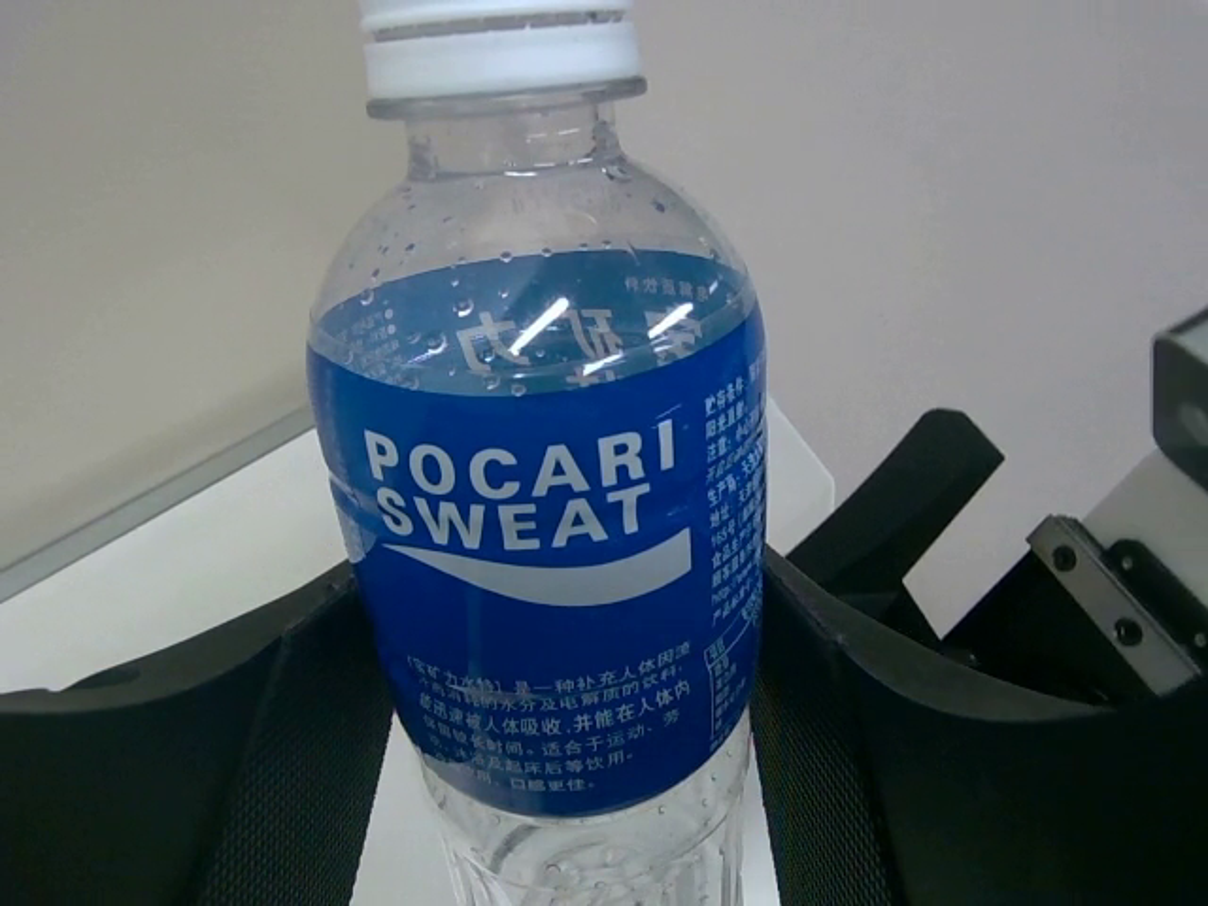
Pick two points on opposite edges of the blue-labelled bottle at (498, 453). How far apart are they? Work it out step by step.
Actual size ≈ 5.5 cm
Opposite edges: (325, 453), (763, 453)
Apparent size = 763 - 325 = 438 px
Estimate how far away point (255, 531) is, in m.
0.612
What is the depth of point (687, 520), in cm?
8.7
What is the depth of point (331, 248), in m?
0.583
